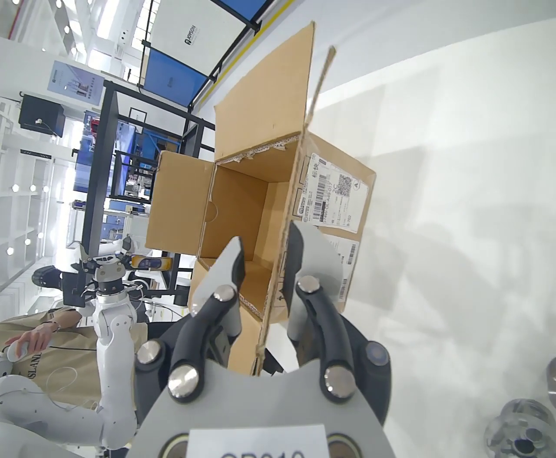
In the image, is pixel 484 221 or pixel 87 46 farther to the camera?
pixel 87 46

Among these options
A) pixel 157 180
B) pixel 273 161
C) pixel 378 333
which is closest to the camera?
pixel 378 333

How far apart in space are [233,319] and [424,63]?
1.352ft

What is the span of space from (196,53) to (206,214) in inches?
145.76

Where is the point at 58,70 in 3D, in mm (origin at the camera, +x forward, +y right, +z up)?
(2676, -3113, 2328)

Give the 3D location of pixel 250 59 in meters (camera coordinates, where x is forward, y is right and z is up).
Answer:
(2.576, -0.280, 2.185)

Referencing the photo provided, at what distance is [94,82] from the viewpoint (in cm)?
293.7

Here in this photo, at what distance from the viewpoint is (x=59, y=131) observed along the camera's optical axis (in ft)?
9.946

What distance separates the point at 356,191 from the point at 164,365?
30.2cm

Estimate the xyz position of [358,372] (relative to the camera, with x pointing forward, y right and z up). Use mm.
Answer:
(65, 27, -46)

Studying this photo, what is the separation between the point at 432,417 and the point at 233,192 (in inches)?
20.24

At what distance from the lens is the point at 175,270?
91.5cm

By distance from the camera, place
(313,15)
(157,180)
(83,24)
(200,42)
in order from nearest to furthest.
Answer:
(157,180) < (313,15) < (200,42) < (83,24)

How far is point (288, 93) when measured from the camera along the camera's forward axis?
0.256 metres

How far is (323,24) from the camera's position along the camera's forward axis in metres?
1.556

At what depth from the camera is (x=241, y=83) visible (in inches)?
14.39

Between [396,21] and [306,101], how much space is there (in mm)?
1466

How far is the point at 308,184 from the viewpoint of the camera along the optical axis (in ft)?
0.832

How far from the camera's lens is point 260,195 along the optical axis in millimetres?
561

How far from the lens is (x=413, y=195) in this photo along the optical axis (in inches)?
10.85

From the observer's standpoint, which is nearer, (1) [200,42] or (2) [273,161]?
(2) [273,161]

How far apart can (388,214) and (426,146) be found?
10.2 cm

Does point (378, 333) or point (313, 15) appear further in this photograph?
point (313, 15)
